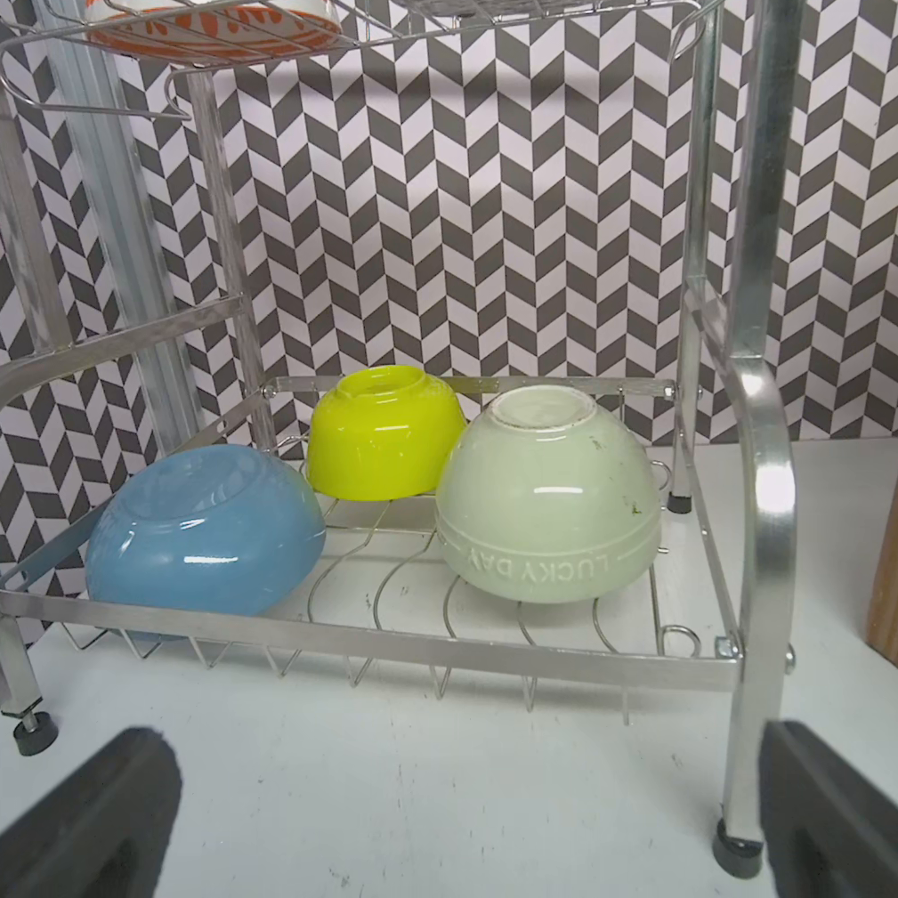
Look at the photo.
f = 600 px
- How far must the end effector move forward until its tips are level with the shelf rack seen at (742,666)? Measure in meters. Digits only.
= 0.073
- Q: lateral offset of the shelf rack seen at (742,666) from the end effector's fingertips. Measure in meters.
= 0.108 right
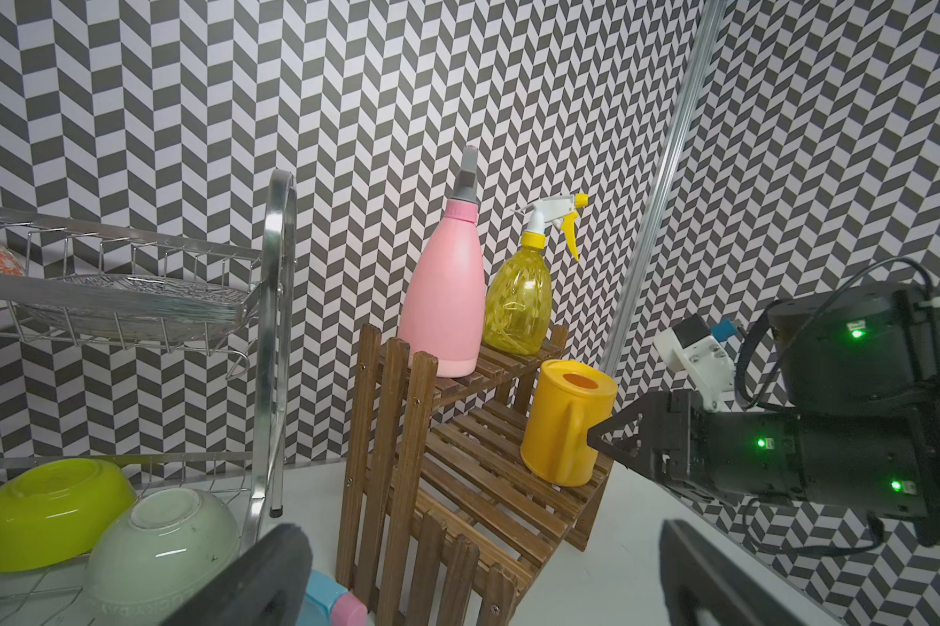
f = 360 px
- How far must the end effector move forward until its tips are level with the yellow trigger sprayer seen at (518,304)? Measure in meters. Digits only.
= 0.337
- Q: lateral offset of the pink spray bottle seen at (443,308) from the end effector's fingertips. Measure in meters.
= 0.004 left
